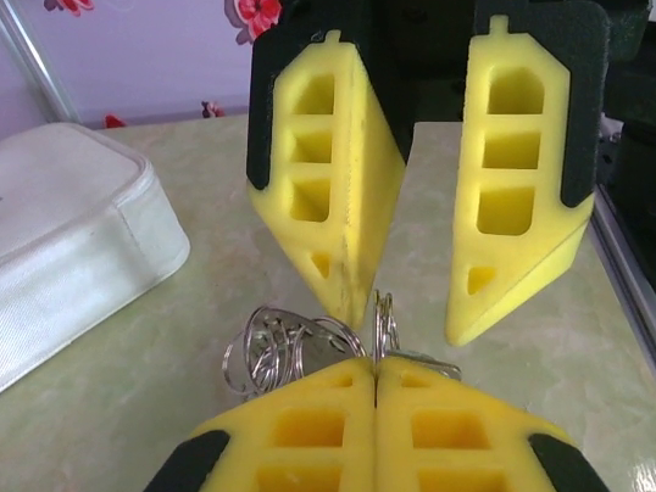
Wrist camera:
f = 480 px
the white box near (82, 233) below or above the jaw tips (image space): above
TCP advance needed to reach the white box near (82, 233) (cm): 22.2
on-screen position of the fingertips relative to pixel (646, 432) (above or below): above
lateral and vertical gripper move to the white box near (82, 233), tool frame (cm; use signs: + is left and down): (+21.8, +11.8)
